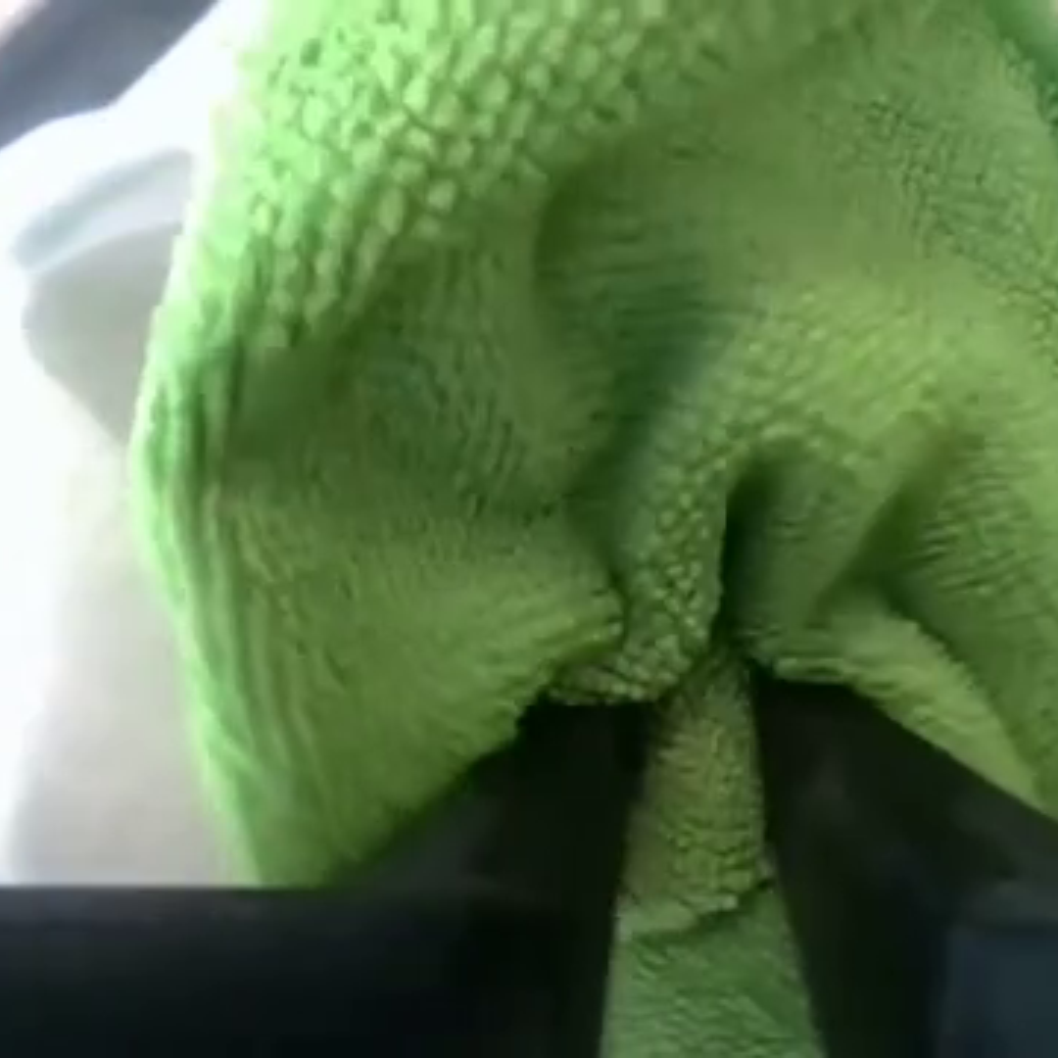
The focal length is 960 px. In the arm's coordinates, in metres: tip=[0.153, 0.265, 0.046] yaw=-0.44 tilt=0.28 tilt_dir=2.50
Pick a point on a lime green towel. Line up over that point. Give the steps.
Lime green towel: pixel (736, 336)
Spot straight below the gripper: (703, 704)
Offset right in the picture: about 0.004 m
Offset up in the picture: about 0.042 m
Picture right, in the arm's axes = (cos(yaw), sin(yaw)) = (cos(-0.44), sin(-0.44)) = (0.905, -0.426)
Picture up, in the arm's axes = (-sin(yaw), cos(yaw)) = (0.426, 0.905)
Move = offset right * picture right + offset up * picture up = 0.004 * (0.905, -0.426) + 0.042 * (0.426, 0.905) = (0.022, 0.036) m
Goal = tip + move = (0.153, 0.265) + (0.022, 0.036) = (0.175, 0.301) m
Distance to move = sqrt(0.022^2 + 0.036^2) = 0.042 m
Lined up to begin with (within 0.02 m)? 0.042 >= 0.02, so no
